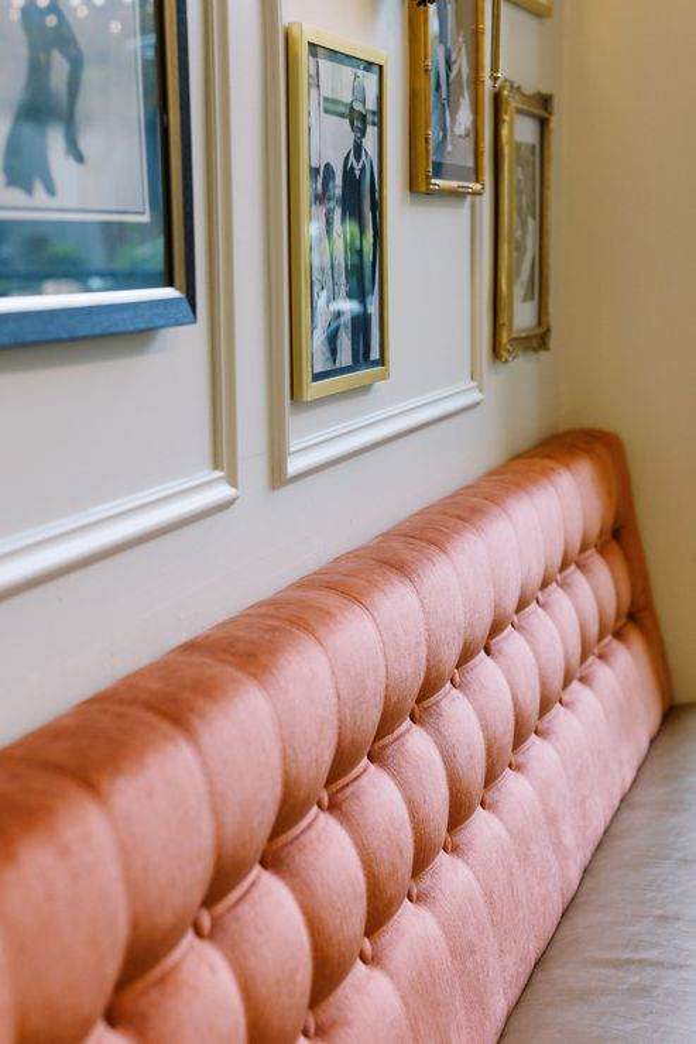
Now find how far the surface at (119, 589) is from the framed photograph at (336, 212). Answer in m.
0.54 meters
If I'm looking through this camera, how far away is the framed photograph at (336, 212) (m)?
2.20 meters
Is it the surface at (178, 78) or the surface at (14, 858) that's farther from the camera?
The surface at (178, 78)
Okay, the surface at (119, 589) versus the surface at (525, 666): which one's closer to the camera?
The surface at (119, 589)
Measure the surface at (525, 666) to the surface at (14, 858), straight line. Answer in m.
1.07 meters
